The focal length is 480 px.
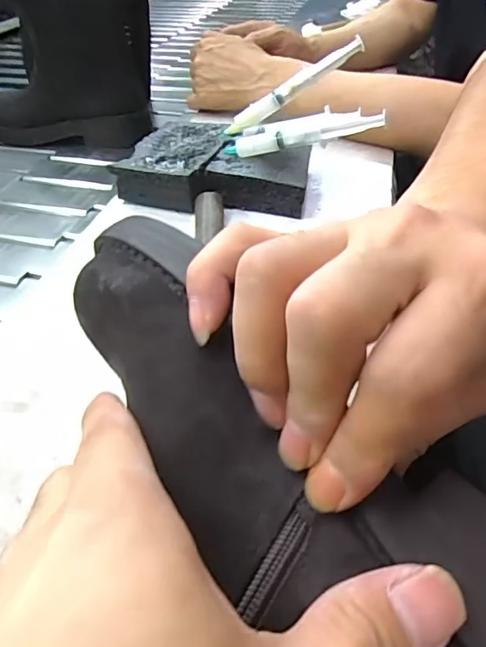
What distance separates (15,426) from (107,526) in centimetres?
18.2

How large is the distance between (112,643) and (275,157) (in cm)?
40.4

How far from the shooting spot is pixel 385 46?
2.458ft

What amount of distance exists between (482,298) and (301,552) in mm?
88

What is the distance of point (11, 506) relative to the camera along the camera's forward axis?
8.79 inches

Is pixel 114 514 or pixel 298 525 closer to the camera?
pixel 114 514

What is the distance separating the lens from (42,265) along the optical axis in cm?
45.6

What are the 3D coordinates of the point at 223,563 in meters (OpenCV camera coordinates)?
(-0.005, 0.067, 0.135)

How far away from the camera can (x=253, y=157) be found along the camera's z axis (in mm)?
424

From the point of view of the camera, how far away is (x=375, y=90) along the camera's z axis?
1.651ft

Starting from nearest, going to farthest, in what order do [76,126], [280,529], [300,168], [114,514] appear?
[114,514]
[280,529]
[300,168]
[76,126]

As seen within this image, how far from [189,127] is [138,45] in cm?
26.1

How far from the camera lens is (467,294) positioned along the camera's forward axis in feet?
0.423

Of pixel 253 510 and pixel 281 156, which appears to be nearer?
pixel 253 510

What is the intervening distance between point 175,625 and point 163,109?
2.727ft

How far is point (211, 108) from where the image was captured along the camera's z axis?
1.952ft

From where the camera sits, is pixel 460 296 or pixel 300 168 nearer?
pixel 460 296

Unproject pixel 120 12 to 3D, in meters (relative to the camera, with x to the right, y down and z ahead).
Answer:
(-0.160, -0.406, 0.603)

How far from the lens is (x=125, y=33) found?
23.81 inches

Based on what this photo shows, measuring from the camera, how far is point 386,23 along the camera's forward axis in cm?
74.0

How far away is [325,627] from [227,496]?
46 mm

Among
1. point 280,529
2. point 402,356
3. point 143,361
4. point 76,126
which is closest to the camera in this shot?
point 402,356

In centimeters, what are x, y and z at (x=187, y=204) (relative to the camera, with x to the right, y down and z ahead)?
(-4.8, -10.3, 40.4)
